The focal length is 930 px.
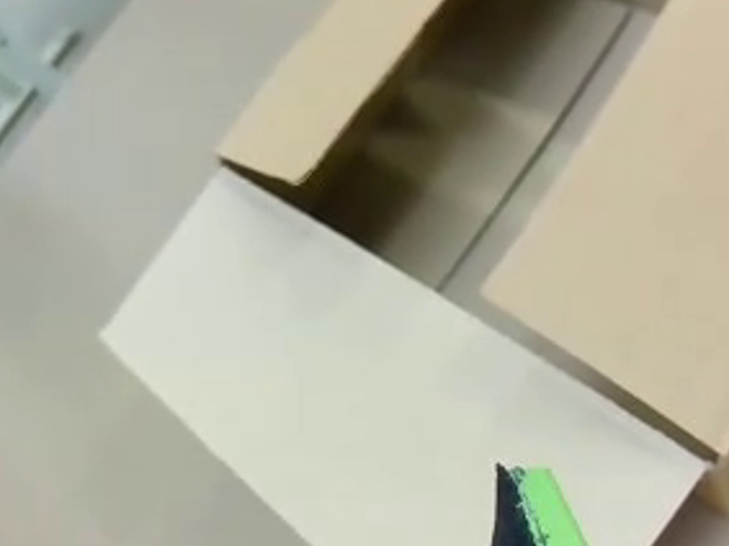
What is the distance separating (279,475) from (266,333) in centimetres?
8.1

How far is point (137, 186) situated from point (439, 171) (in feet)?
0.905

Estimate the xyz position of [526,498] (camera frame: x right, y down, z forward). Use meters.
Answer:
(0.023, 0.031, 0.128)

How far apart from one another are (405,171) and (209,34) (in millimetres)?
281

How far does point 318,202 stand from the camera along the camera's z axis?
649 millimetres

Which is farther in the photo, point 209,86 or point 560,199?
point 209,86

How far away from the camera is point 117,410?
657mm

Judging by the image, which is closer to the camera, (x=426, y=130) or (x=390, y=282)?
(x=390, y=282)

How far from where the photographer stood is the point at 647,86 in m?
0.401

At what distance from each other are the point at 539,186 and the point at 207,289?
211mm

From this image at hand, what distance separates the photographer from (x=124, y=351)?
0.538 m

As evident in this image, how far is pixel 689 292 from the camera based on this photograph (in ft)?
1.212

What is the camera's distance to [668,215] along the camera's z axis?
38.1 cm

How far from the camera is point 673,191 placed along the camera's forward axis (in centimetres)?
38.4

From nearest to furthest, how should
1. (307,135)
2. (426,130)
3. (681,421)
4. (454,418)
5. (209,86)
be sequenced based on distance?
(681,421) < (454,418) < (307,135) < (426,130) < (209,86)

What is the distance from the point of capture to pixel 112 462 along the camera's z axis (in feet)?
2.088

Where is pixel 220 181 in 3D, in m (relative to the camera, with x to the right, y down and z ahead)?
(-0.086, -0.055, 0.561)

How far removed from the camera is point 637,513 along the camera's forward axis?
1.184 feet

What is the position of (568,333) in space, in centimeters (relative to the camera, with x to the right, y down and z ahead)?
(8.3, 2.4, 37.7)

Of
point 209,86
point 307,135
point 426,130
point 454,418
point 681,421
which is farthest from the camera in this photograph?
point 209,86

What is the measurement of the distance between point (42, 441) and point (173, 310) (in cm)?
22.4

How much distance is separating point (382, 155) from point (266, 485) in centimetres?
27.5

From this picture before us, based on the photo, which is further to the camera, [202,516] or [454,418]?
[202,516]
